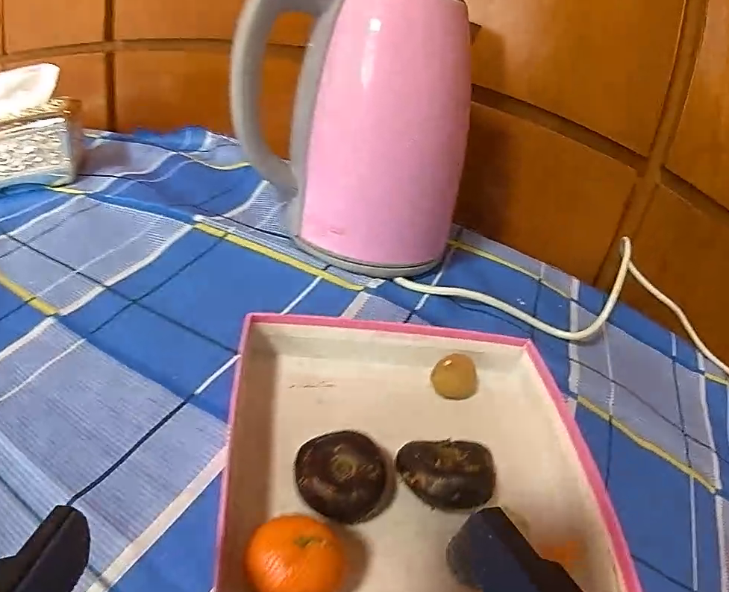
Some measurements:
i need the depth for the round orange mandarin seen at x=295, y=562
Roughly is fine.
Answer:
Around 14cm
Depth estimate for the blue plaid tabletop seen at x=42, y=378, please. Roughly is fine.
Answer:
Around 22cm
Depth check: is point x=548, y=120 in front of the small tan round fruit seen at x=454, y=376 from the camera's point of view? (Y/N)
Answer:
N
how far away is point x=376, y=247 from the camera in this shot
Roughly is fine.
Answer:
Around 36cm
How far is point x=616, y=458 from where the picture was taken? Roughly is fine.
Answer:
Around 27cm
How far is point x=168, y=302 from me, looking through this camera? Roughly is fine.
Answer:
Around 31cm
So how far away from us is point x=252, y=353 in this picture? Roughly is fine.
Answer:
Around 25cm
